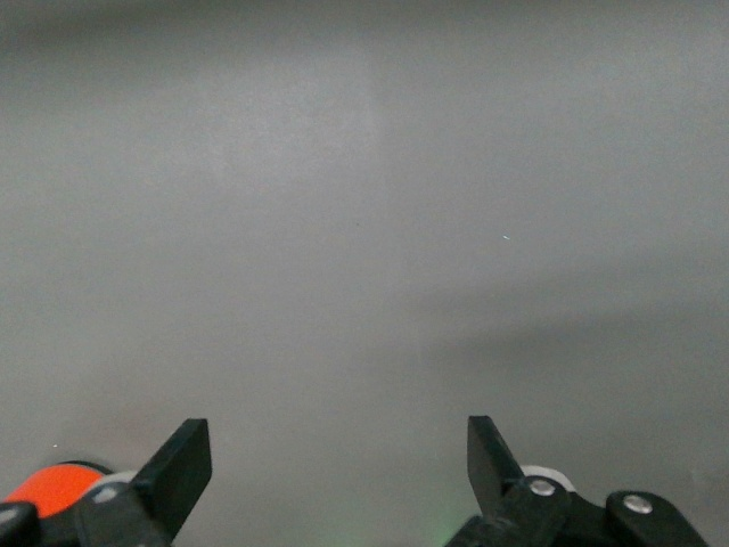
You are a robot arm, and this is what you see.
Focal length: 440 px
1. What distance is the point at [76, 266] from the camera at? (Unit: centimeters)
Roughly 60.6 centimeters from the viewpoint.
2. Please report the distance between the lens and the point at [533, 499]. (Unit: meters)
That's 0.103 meters.
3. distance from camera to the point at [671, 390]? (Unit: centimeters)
That's 59.8 centimeters.
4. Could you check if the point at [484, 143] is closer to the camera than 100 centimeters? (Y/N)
Y
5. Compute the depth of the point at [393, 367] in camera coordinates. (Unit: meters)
The camera is 0.612 meters from the point at [393, 367].
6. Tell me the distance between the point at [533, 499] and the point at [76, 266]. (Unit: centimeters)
roughly 67.3 centimeters
